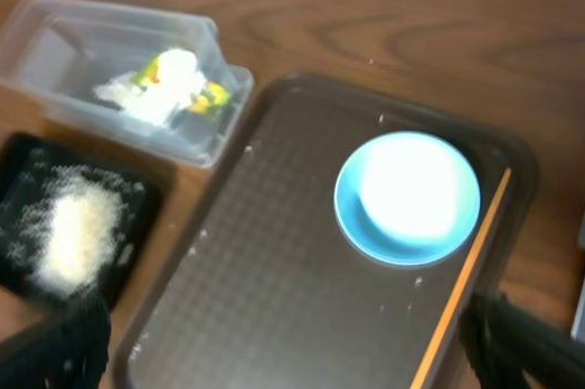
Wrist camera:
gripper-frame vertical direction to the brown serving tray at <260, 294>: down
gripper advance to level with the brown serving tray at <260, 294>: 222 mm
